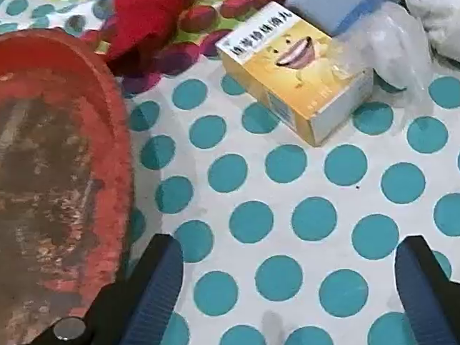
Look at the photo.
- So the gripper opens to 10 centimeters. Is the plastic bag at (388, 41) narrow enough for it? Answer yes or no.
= yes
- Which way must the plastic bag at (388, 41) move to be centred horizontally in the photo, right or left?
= left
